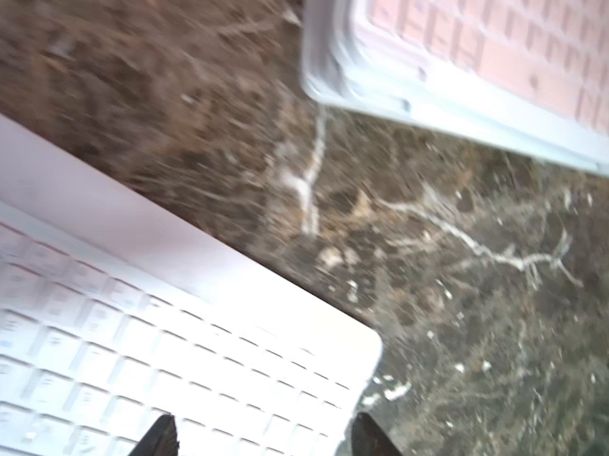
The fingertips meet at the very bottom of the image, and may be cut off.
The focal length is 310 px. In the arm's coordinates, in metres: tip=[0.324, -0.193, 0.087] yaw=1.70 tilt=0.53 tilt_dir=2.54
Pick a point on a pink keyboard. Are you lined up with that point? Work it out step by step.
Pink keyboard: pixel (576, 47)
Where the gripper would land: (211, 346)
Error right in the image ~ 0.190 m
Error up in the image ~ 0.148 m
Image right, in the arm's axes = (cos(yaw), sin(yaw)) = (cos(1.70), sin(1.70)) = (-0.129, 0.992)
Image up, in the arm's axes = (-sin(yaw), cos(yaw)) = (-0.992, -0.129)
Move = error right * image right + error up * image up = 0.190 * (-0.129, 0.992) + 0.148 * (-0.992, -0.129) = (-0.171, 0.169) m
Target = tip + move = (0.324, -0.193) + (-0.171, 0.169) = (0.153, -0.024) m
Length of the move = sqrt((-0.171)**2 + 0.169**2) = 0.240 m
Lined up (within 0.02 m)? 0.240 >= 0.02, so no
